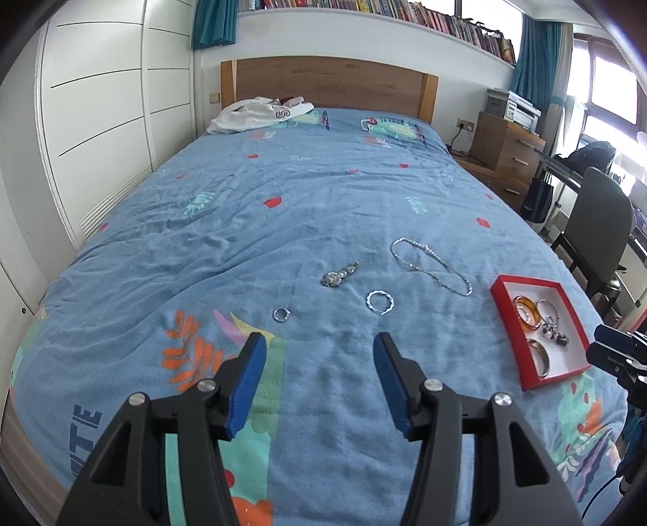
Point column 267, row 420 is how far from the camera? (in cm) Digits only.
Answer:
22.3
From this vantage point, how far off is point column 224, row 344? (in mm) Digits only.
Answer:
280
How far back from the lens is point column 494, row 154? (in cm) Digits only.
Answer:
136.4
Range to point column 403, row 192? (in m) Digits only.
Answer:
0.630
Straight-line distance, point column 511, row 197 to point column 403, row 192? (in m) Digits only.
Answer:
1.624
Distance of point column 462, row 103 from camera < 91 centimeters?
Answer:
No
